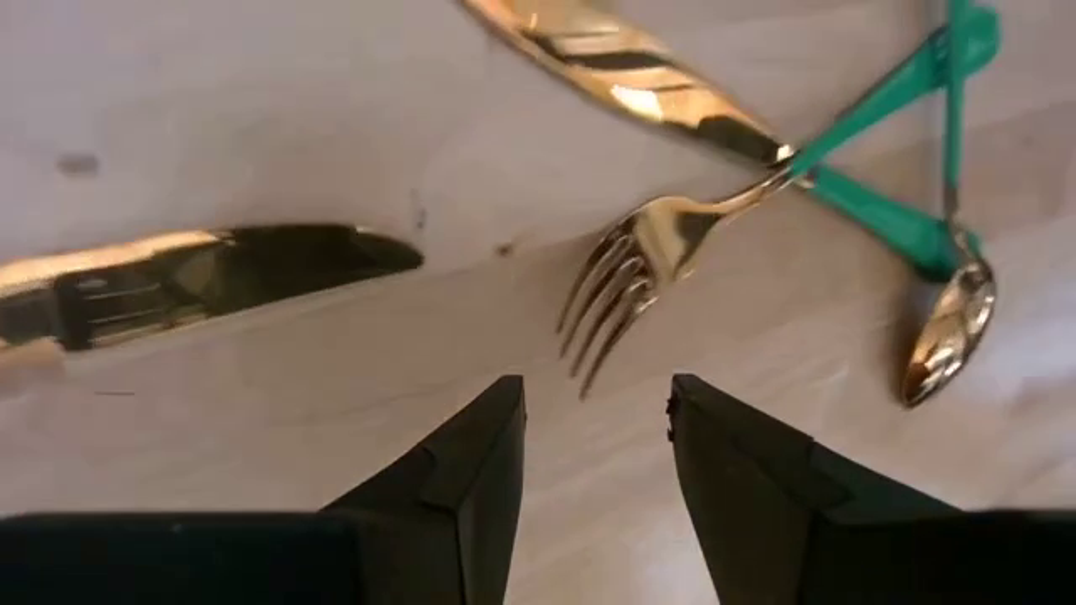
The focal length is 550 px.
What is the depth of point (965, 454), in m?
0.25
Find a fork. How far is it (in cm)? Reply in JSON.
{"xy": [648, 268], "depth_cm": 15.5}
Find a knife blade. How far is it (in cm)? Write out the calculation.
Position in the image: (200, 288)
Opposite edges: (199, 230), (214, 316)
Apparent span = √((214 − 199)² + (316 − 230)²) = 87 px
Actual span ≈ 1.8 cm
Depth = focal length × actual span ÷ apparent span = 550 × 1.8 ÷ 87 = 11.4 cm
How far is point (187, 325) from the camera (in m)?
0.11
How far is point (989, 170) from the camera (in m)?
0.21
